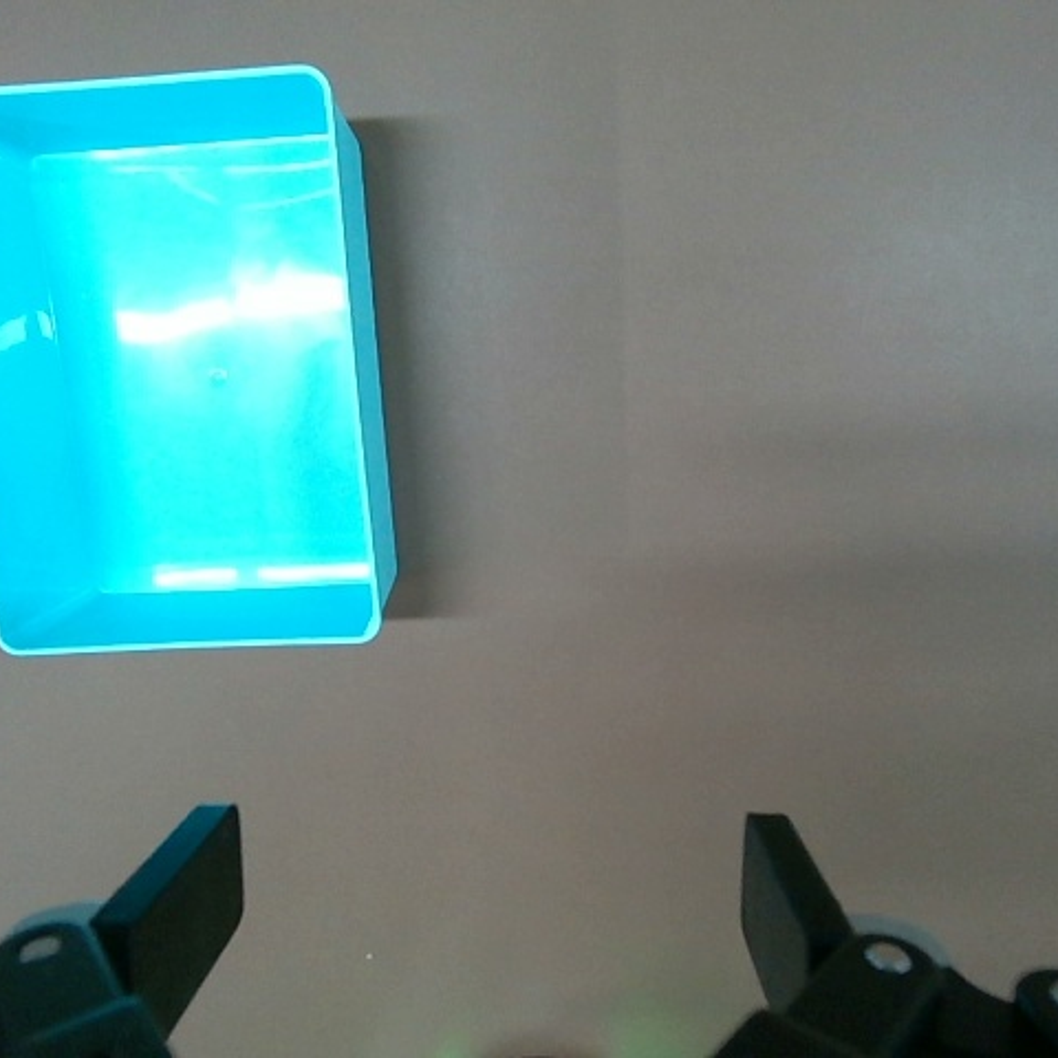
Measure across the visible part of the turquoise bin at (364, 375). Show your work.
Physical size: about 32.3 cm
Edge pixels: (122, 80), (172, 649)
Size in pixels = sqrt((172 - 122)^2 + (649 - 80)^2) = 571 px
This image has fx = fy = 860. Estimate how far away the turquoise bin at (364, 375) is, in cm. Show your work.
Depth = focal length * physical size / size in pixels = 860 * 32.3 / 571 = 48.6 cm
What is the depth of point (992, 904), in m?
0.65
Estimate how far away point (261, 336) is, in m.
0.58
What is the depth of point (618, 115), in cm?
54.1
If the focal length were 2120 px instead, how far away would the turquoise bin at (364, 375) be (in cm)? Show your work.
Depth = focal length * physical size / size in pixels = 2120 * 32.3 / 571 = 119.9 cm
